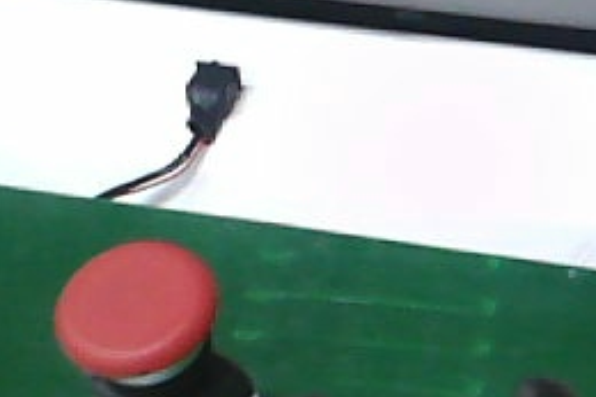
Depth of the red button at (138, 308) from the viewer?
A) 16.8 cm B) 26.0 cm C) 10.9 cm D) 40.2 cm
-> B)
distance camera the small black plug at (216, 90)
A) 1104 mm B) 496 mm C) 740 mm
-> B)
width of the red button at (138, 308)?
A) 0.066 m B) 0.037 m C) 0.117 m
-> B)
